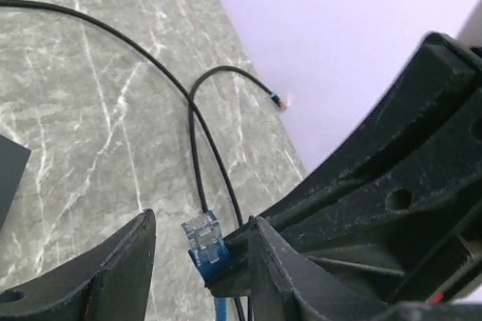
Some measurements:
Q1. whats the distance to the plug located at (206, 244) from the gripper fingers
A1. 0.3 inches.

